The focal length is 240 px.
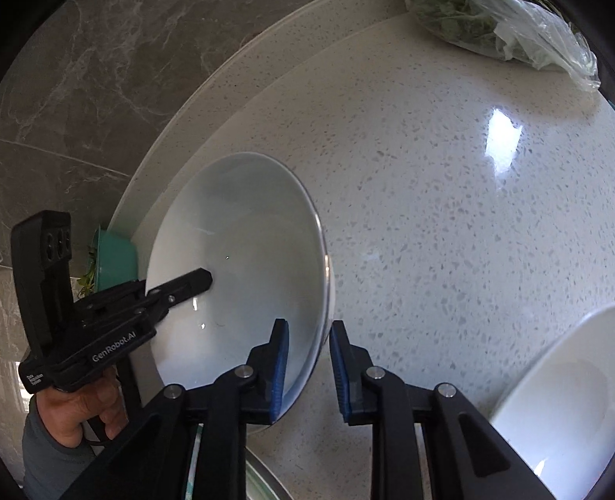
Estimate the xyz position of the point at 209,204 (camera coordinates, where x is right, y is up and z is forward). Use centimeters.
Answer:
(-7.6, 3.6, 17.3)

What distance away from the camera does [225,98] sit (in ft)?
0.782

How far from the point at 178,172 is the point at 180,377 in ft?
0.926

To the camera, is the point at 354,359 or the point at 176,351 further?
the point at 176,351

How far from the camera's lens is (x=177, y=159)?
0.288m

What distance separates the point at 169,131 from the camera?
248mm

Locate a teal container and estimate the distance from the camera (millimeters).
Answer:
[115,261], 315 millimeters

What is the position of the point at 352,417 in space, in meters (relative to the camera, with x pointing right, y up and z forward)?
(0.013, -0.049, 0.057)

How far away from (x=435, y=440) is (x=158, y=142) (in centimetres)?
37.6

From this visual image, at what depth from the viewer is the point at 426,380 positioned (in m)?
0.103

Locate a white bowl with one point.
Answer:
[559, 405]

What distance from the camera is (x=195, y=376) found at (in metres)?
0.152

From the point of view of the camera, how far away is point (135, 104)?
0.727 feet

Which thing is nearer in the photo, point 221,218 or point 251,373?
point 251,373

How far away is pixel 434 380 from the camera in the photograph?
0.100m

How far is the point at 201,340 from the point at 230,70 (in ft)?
0.943

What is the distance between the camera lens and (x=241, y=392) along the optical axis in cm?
6.3

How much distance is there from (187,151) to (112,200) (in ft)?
0.711

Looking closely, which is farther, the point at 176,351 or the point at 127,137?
the point at 127,137
